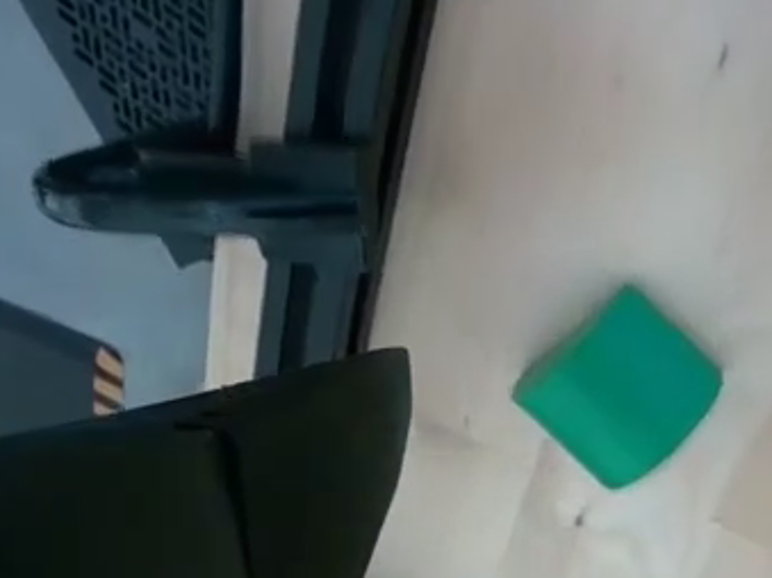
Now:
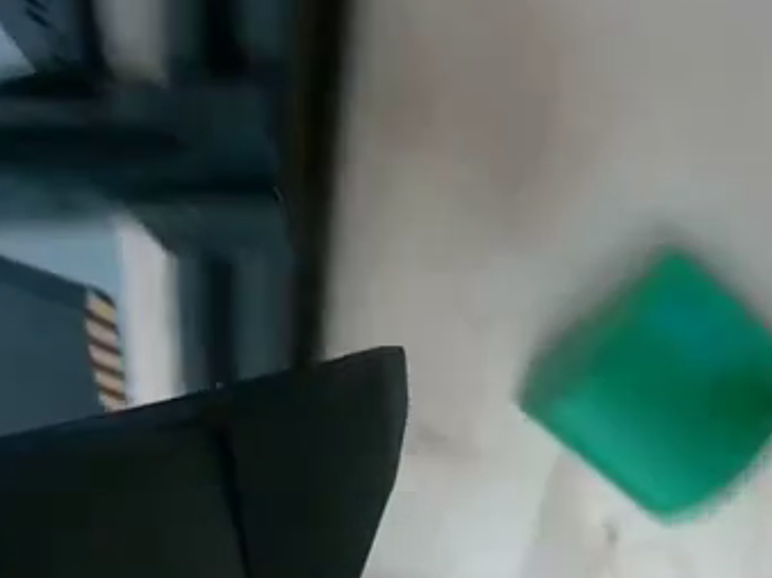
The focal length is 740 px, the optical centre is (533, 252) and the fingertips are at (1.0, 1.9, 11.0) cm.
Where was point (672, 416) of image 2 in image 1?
[624, 403]
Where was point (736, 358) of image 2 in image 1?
[672, 364]
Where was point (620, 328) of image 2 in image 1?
[588, 337]
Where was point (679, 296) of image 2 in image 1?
[633, 319]
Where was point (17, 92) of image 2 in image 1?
[170, 148]
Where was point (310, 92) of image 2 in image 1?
[383, 156]
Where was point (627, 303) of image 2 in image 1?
[594, 322]
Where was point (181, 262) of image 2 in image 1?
[275, 271]
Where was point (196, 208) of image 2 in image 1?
[295, 231]
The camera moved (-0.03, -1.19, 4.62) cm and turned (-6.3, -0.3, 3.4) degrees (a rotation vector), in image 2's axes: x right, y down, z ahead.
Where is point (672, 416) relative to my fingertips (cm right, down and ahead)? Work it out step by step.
Match in image 1: (624, 403)
Lens distortion: small
With the camera's turn undone = (624, 403) rotated by (6.3, 0.3, -3.4) degrees = (633, 314)
Parallax in y = 314 - 416 = -102 px
Pixels from centre = 314 - 252 = 62 px
Depth = (focal length * move down - pixels from centre * move ahead) / parallax = (740 * (-1.19) - 62 * 4.62) / (-102) = (-880.6 - 286.44) / (-102) = -1167.04 / (-102) = 11.4 cm
Right of the camera = (x - centre x) * depth / focal length = (672 - 533) * 11.4 / 740 = 2.1 cm
Down from the camera = (y - centre y) * depth / focal length = (416 - 252) * 11.4 / 740 = 2.5 cm
Offset = (right, down, depth) - fingertips = (2.1, 2.5, 11.4) - (1.0, 1.9, 11.0) = (1.1, 0.6, 0.4) cm
Between the fingers? yes
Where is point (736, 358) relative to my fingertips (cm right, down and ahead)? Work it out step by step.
Match in image 1: (672, 364)
Lens distortion: small
With the camera's turn undone = (672, 364) rotated by (6.3, 0.3, -3.4) degrees = (679, 273)
Parallax in y = 273 - 358 = -85 px
Pixels from centre = 273 - 252 = 21 px
Depth = (focal length * move down - pixels from centre * move ahead) / parallax = (740 * (-1.19) - 21 * 4.62) / (-85) = (-880.6 - 97.02) / (-85) = -977.62 / (-85) = 11.5 cm
Right of the camera = (x - centre x) * depth / focal length = (736 - 533) * 11.5 / 740 = 3.2 cm
Down from the camera = (y - centre y) * depth / focal length = (358 - 252) * 11.5 / 740 = 1.6 cm
Offset = (right, down, depth) - fingertips = (3.2, 1.6, 11.5) - (1.0, 1.9, 11.0) = (2.2, -0.3, 0.5) cm
Between the fingers? maybe
